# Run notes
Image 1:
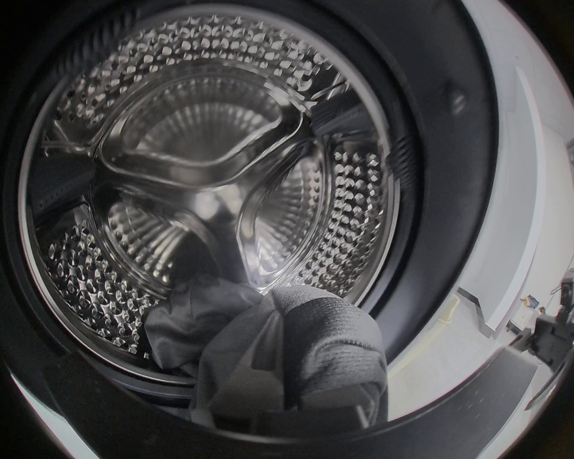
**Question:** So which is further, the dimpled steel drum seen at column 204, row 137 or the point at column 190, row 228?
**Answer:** point at column 190, row 228

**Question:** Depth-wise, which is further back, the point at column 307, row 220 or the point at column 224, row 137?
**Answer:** point at column 307, row 220

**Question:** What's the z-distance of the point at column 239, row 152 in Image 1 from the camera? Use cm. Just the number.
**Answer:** 24.1

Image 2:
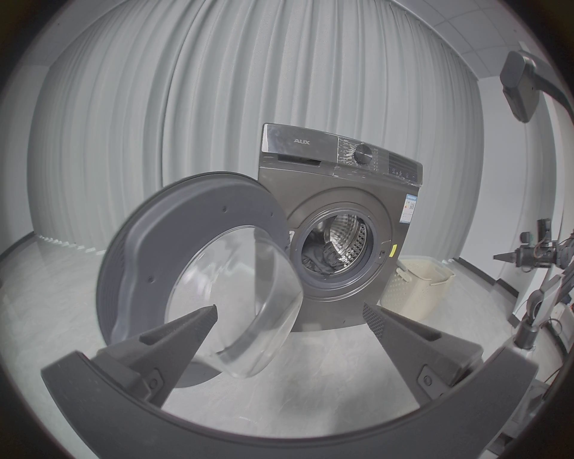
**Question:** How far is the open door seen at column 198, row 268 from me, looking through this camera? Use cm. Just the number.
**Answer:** 18.3

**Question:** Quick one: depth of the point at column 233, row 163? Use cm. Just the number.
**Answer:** 87.1

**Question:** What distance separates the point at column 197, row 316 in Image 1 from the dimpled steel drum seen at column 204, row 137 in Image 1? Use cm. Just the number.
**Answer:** 26.1

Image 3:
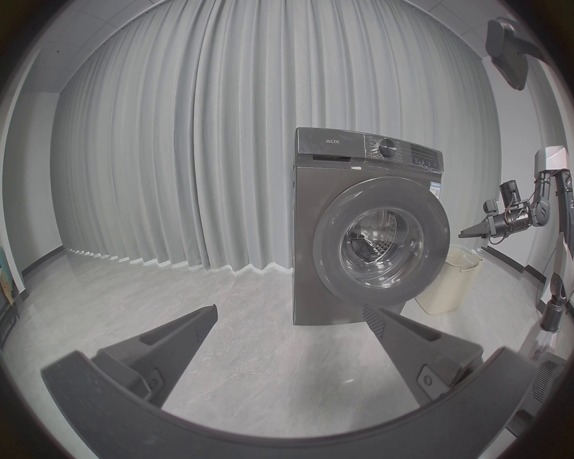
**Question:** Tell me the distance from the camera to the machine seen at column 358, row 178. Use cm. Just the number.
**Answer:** 46.0

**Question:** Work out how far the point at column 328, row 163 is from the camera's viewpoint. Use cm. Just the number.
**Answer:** 44.6

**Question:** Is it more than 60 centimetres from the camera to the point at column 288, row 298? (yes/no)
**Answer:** yes

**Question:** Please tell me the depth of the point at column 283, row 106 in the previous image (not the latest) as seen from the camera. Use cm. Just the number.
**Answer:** 77.0

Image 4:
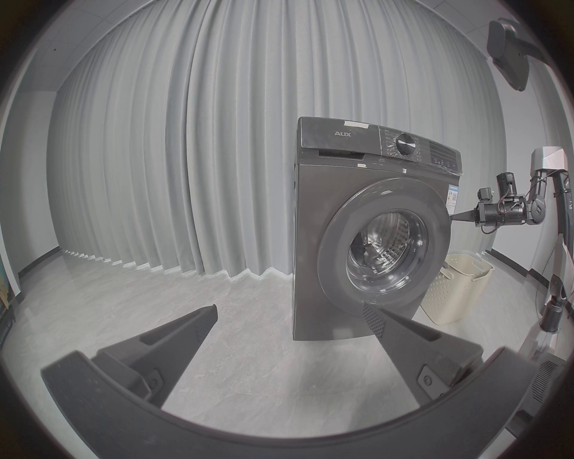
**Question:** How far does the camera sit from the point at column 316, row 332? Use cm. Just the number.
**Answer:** 57.3

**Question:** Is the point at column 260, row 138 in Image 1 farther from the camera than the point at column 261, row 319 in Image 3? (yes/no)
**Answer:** no

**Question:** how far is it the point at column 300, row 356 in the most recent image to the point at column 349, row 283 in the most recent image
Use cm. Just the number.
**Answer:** 38.7

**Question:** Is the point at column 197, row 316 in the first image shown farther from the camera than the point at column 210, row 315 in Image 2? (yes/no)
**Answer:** yes

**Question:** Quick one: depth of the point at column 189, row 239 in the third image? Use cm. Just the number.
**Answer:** 107.6

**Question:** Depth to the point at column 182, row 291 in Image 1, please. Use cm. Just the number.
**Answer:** 16.1

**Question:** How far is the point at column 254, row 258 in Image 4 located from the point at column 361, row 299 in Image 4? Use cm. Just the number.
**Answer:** 73.3

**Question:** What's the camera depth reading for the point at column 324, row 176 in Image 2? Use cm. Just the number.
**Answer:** 42.9

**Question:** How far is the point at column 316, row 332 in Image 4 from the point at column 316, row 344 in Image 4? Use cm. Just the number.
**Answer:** 8.9

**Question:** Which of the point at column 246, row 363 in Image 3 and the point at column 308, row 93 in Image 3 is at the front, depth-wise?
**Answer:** point at column 246, row 363 in Image 3

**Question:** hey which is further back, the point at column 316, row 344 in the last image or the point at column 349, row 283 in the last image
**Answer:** point at column 316, row 344 in the last image

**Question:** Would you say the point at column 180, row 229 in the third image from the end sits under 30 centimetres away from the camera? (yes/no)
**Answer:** yes

